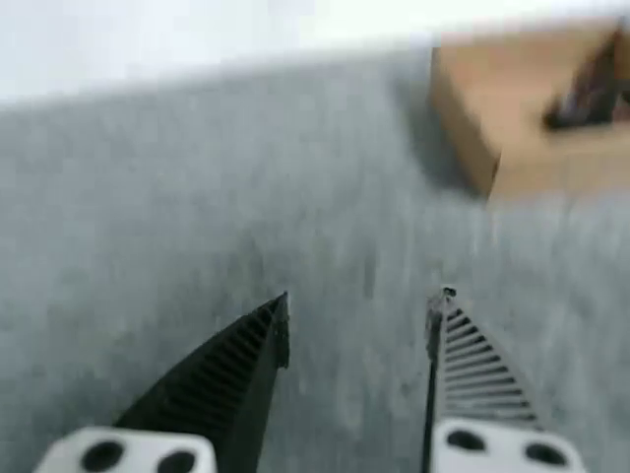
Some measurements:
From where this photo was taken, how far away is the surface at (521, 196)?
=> approx. 289 millimeters
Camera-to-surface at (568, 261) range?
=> approx. 260 millimeters
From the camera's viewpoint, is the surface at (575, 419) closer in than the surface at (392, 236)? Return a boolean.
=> true
